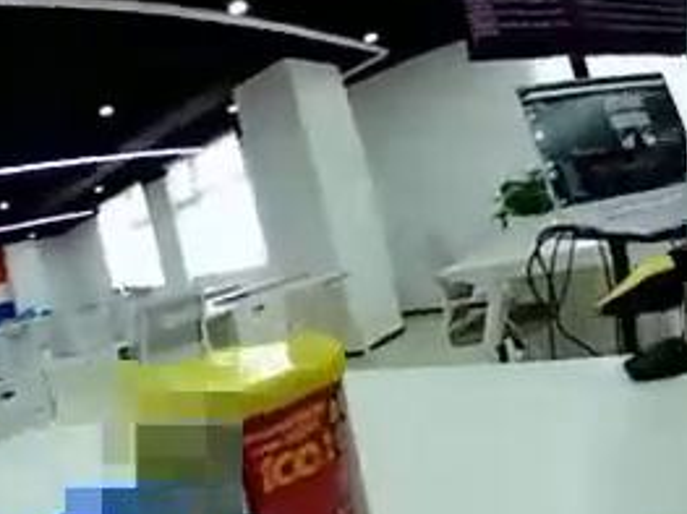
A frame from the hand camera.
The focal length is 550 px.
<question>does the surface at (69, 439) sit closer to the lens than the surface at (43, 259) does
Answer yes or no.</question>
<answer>Yes</answer>
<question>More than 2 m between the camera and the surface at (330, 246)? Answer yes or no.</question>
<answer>Yes</answer>
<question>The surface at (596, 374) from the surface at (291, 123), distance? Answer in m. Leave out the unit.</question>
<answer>4.33</answer>
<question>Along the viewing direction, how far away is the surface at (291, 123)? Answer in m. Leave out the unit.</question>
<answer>4.70</answer>
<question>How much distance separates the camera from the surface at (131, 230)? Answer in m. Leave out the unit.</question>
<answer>5.78</answer>
